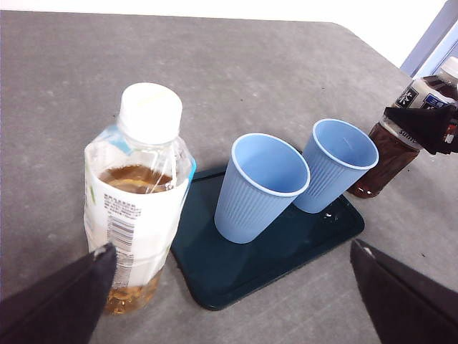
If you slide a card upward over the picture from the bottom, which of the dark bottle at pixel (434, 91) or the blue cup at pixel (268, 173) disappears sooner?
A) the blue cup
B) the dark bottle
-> A
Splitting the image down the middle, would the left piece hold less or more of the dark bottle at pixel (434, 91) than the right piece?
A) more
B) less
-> B
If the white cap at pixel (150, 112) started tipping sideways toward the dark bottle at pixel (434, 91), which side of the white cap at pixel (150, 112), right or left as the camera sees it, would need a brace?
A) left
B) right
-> B
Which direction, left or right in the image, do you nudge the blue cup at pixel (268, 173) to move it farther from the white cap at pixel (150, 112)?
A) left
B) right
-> B
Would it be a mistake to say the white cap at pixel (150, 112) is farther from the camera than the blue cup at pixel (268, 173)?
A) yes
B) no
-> A
